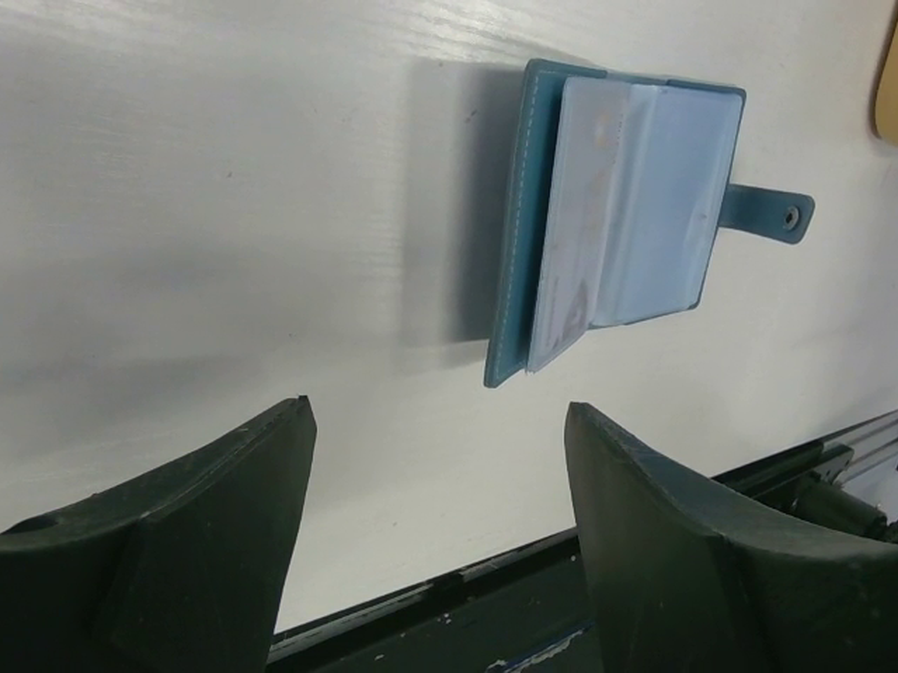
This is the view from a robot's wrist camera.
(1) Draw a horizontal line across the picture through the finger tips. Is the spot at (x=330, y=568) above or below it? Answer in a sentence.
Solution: In the picture, the spot at (x=330, y=568) is below the finger tips.
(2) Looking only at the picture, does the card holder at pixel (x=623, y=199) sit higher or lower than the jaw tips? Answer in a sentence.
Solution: The card holder at pixel (x=623, y=199) is higher in the picture.
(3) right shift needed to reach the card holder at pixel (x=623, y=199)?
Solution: Yes
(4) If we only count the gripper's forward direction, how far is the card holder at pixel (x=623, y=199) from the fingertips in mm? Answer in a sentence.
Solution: Measured along the approach axis, the fingertips are short of the card holder at pixel (x=623, y=199) by 113 mm.
